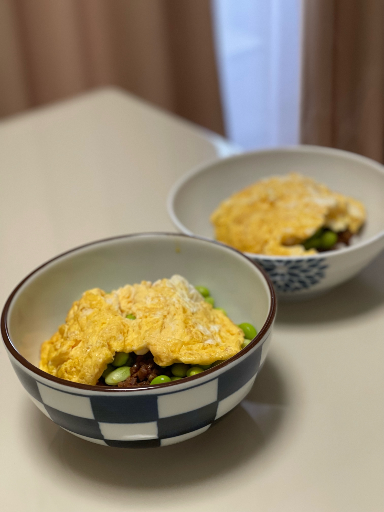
Prompt: Along the viewing direction, how far away is the food in bowl at x=142, y=334? Measure in centimeters. Digits only.
Response: 42.7

Prompt: What's the distance from my viewpoint to the spot at x=295, y=372? Measure in centimeters. Digits only.
Response: 49.0

Prompt: How far does the spot at x=89, y=350 lie from the point of view of this shot? Measure in centimeters. Digits only.
Response: 42.5

Prompt: what depth is the spot at x=115, y=404 at
Measure in centimeters. Digits only.
Response: 38.4

